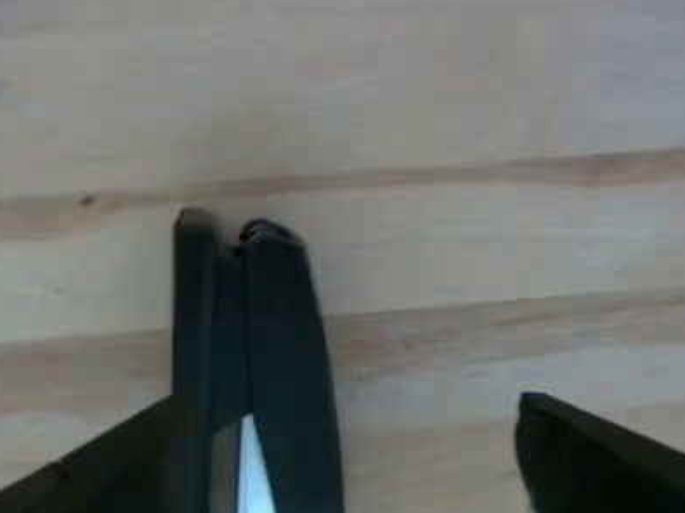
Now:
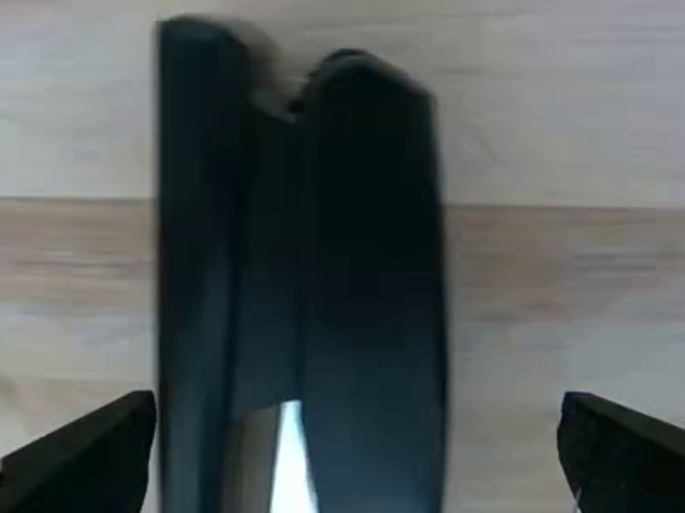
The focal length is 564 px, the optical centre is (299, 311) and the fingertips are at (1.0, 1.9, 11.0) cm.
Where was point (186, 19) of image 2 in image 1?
[186, 211]
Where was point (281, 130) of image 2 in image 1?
[235, 270]
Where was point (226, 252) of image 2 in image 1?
[208, 331]
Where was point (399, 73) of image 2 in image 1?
[288, 235]
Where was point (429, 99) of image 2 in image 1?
[305, 249]
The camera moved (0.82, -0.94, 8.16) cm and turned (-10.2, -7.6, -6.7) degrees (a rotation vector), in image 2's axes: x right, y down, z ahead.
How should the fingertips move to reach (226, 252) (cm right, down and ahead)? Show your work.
Match in image 1: (208, 331)
Lens distortion: small
With the camera's turn undone = (208, 331) rotated by (10.2, 7.6, 6.7) degrees = (287, 224)
Parallax in x = 287 - 226 = 61 px
Pixels from centre = 287 - 299 = -12 px
Depth = (focal length · move right - pixels from centre · move ahead) / parallax = (564 · 0.82 - (-12) · 8.16) / 61 = (462.48 - (-97.92)) / 61 = 560.4 / 61 = 9.2 cm
Right of the camera = (x - centre x) · depth / focal length = (226 - 299) · 9.2 / 564 = -1.2 cm
Down from the camera = (y - centre y) · depth / focal length = (252 - 311) · 9.2 / 564 = -1.0 cm
From the fingertips = (right, down, depth) - fingertips = (-1.2, -1.0, 9.2) - (1.0, 1.9, 11.0) = (-2.2, -2.9, -1.8) cm
Between the fingers? no
